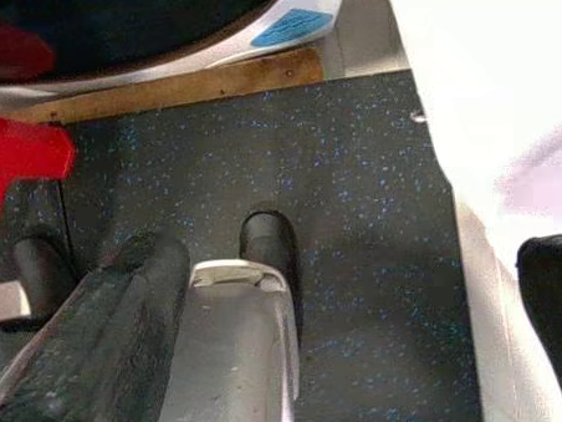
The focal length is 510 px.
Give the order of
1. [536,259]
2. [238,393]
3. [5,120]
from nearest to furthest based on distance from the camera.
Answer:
[536,259], [238,393], [5,120]

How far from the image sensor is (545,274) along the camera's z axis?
3.56 inches

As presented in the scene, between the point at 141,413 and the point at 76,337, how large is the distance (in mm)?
15

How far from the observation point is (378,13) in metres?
0.743

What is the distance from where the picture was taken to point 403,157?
0.604 m

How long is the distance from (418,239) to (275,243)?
0.176 m

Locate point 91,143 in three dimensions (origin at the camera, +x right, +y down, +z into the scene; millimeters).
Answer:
(-234, -83, 616)

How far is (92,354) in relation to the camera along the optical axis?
0.060 m

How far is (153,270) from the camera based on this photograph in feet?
0.255

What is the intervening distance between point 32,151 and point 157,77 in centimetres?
19.0

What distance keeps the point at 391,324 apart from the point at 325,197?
0.584 feet

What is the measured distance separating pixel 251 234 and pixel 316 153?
0.409 ft

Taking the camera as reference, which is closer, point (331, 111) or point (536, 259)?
point (536, 259)

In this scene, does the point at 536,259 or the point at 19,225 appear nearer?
the point at 536,259

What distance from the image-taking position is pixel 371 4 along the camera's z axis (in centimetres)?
74.2

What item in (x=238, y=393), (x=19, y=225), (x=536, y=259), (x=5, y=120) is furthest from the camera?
(x=19, y=225)

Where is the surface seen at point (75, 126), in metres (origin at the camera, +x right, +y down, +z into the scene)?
(-0.256, -0.105, 0.619)

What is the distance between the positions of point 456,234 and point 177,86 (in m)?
0.409

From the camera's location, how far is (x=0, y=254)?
2.074ft

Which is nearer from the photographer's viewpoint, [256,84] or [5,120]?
[5,120]

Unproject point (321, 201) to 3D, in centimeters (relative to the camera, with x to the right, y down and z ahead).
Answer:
(5.0, -1.2, 60.9)

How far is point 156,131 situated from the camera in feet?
2.007

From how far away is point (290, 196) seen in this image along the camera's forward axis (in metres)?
0.610
